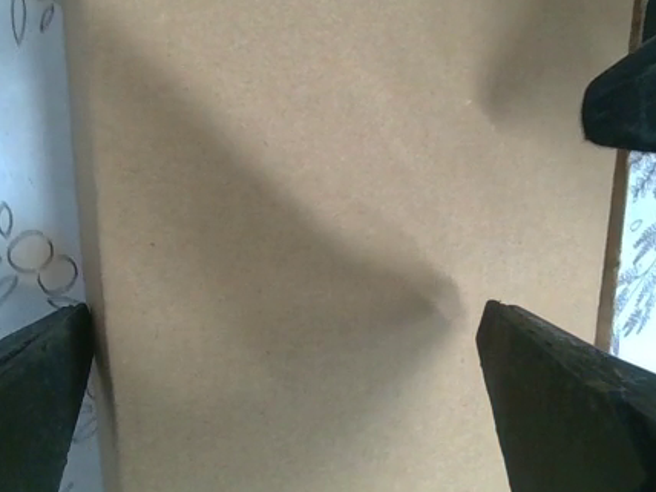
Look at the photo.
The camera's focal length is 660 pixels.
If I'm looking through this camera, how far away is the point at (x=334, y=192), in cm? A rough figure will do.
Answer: 14 cm
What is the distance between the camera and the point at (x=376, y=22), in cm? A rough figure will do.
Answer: 13 cm
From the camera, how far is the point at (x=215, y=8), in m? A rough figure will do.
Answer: 0.12 m
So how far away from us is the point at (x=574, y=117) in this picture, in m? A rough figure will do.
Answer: 0.16 m
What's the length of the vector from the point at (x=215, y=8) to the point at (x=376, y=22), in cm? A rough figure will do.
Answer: 3 cm
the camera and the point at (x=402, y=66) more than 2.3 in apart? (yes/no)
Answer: yes
